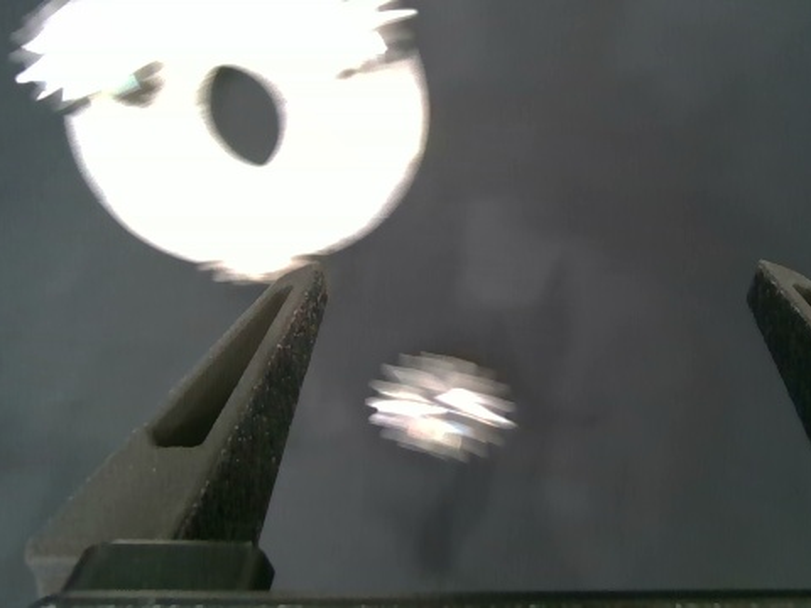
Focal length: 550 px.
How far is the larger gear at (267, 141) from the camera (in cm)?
23.6
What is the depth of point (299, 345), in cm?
10.6
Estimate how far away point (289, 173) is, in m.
0.245
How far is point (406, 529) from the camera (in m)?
0.294
